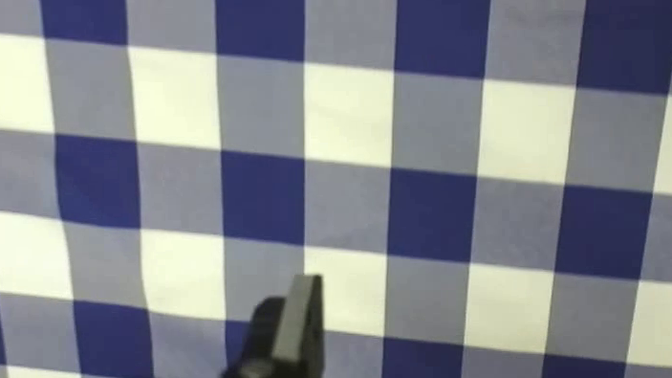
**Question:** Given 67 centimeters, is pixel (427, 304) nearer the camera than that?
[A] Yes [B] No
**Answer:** [A] Yes

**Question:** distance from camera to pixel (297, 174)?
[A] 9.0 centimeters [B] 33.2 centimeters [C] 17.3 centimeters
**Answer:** [B] 33.2 centimeters

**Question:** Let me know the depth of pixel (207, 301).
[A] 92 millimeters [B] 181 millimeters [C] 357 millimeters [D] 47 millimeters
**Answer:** [C] 357 millimeters

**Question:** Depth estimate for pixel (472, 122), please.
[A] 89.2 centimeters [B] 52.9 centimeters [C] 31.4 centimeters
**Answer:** [C] 31.4 centimeters

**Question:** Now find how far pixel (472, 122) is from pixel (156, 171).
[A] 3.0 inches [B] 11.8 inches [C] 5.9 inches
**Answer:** [C] 5.9 inches

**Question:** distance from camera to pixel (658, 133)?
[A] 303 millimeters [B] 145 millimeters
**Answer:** [A] 303 millimeters

